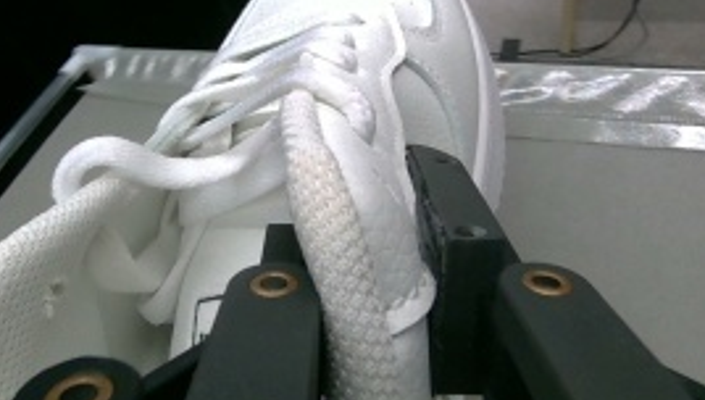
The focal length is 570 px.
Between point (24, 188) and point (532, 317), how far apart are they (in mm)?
306

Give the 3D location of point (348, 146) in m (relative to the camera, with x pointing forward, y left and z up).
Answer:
(0.090, 0.001, 0.009)

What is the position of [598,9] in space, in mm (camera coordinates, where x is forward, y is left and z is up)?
(1526, -660, 514)

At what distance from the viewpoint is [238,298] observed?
0.07 meters

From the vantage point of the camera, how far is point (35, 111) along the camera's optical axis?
0.33 metres

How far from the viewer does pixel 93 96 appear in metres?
0.34

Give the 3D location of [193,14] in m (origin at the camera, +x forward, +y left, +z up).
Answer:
(1.200, 0.345, 0.402)

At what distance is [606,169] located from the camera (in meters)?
0.23

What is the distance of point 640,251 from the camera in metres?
0.21

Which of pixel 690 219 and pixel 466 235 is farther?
pixel 690 219

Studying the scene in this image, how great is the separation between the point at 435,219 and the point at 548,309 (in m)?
0.02

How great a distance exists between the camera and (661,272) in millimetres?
200

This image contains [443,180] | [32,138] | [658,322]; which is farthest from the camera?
[32,138]

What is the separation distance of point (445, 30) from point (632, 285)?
0.359ft

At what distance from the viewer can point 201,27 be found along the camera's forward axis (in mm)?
1224

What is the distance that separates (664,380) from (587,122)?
19.9 centimetres

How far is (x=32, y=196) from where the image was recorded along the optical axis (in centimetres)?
29.7

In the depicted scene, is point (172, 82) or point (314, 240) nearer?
point (314, 240)

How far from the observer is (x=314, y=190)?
0.08 metres

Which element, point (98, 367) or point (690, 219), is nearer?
point (98, 367)

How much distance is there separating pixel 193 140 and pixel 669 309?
0.528 feet

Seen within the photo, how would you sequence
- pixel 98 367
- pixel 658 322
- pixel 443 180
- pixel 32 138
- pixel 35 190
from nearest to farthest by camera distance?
pixel 98 367 → pixel 443 180 → pixel 658 322 → pixel 35 190 → pixel 32 138
